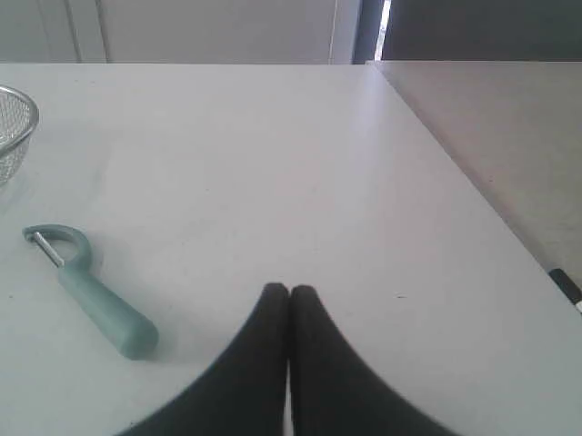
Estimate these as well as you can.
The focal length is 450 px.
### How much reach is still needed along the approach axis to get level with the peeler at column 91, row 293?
About 0.170 metres, forward only.

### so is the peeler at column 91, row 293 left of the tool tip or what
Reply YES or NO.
YES

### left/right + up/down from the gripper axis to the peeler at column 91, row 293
It's 0.137 metres left and 0.098 metres down in the gripper's frame.

